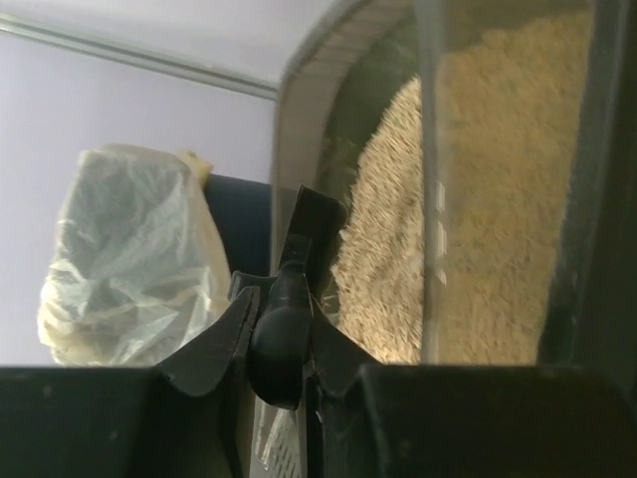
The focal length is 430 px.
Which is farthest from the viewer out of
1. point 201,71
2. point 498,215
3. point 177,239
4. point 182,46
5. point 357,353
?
point 201,71

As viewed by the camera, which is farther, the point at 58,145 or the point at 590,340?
the point at 58,145

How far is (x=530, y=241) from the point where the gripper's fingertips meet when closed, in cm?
12.5

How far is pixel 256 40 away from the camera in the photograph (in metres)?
0.68

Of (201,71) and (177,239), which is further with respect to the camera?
(201,71)

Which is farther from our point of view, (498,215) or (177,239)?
(177,239)

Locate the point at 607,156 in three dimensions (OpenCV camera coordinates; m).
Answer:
(0.082, -0.023, 0.128)

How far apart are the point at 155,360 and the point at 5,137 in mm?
644

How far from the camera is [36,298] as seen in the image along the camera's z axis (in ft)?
2.55

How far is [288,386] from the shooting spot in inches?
3.75

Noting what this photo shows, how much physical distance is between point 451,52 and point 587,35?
0.10 metres

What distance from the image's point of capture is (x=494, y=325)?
21.5 cm

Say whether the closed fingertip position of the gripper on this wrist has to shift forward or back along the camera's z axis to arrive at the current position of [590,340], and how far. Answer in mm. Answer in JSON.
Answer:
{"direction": "back", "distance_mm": 19}

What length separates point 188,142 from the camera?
0.85 m

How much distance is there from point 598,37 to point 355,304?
9.90 inches

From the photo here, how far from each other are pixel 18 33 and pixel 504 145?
2.874 feet

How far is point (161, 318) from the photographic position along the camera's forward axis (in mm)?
354

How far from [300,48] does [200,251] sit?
0.17 metres

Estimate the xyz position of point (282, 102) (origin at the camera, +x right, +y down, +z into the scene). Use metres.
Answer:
(-0.027, -0.100, 0.314)

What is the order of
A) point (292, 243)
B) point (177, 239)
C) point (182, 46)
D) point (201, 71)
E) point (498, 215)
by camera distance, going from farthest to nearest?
1. point (201, 71)
2. point (182, 46)
3. point (177, 239)
4. point (498, 215)
5. point (292, 243)

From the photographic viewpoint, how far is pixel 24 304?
2.528 ft

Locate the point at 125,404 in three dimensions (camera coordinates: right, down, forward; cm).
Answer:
(-1.5, 1.3, 3.3)

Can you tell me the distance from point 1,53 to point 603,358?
96.0cm

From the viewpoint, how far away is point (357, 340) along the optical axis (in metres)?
0.34

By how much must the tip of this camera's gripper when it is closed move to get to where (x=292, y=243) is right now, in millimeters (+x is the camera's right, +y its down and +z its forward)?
(3, -18, 47)

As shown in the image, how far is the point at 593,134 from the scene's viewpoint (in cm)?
13.2

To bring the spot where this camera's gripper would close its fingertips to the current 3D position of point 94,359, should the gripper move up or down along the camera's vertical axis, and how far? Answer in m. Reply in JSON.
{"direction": "down", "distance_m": 0.086}
